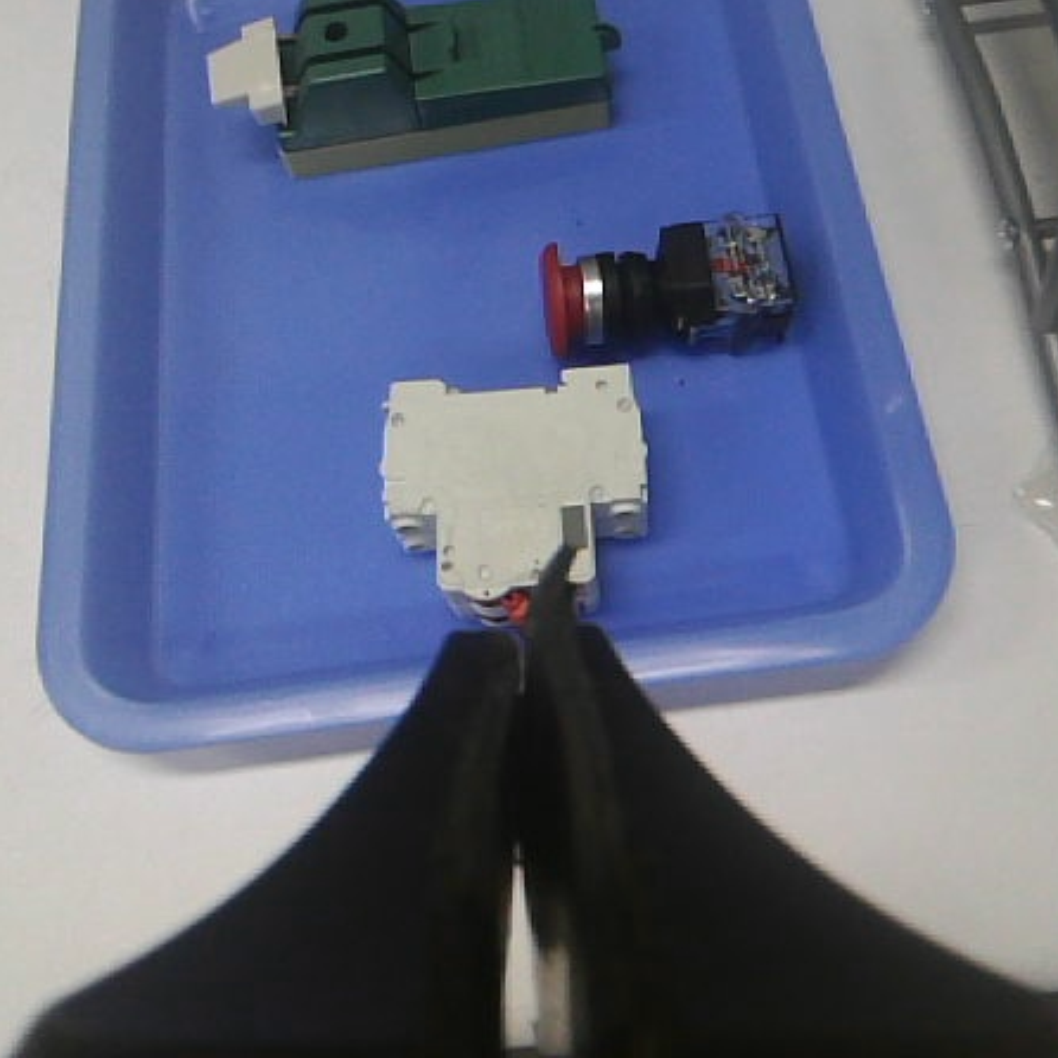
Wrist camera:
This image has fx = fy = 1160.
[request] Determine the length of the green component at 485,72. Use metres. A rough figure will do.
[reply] 0.12
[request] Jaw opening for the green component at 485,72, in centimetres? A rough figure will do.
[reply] 5
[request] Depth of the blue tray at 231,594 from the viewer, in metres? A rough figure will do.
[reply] 0.37
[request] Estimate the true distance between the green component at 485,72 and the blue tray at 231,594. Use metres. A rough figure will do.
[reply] 0.20
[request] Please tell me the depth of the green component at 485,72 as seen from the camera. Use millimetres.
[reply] 404
